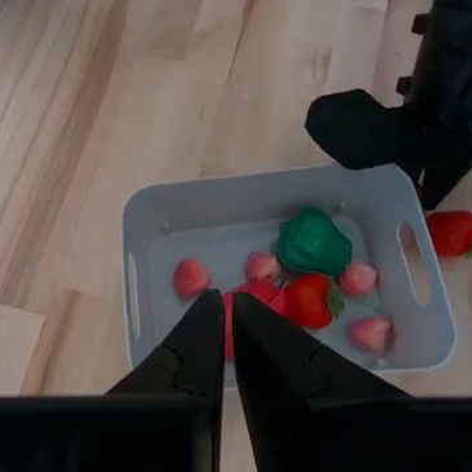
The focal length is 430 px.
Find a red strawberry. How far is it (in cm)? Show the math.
Position in the image: (370, 329)
Opposite edges: (348, 334), (393, 334)
Size in pixels = 393 - 348 = 45 px
Actual size: about 3.4 cm
Depth = focal length * actual size / size in pixels = 430 * 3.4 / 45 = 32.5 cm
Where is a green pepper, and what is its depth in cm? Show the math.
Position in the image: (314, 247)
Opposite edges: (279, 235), (352, 245)
Size in pixels = sqrt((352 - 279)^2 + (245 - 235)^2) = 74 px
Actual size: about 5.5 cm
Depth = focal length * actual size / size in pixels = 430 * 5.5 / 74 = 32.0 cm
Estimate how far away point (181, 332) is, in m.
0.080
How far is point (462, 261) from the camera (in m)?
0.344
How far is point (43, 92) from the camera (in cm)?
41.5
